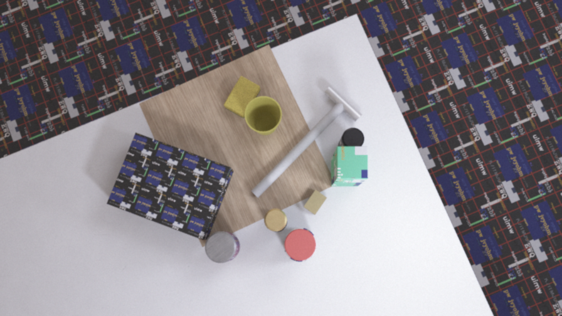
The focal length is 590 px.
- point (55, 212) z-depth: 151 centimetres
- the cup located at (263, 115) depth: 153 centimetres
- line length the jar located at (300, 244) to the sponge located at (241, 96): 41 centimetres
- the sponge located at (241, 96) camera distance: 151 centimetres
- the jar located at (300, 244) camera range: 136 centimetres
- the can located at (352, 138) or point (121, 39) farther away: point (121, 39)
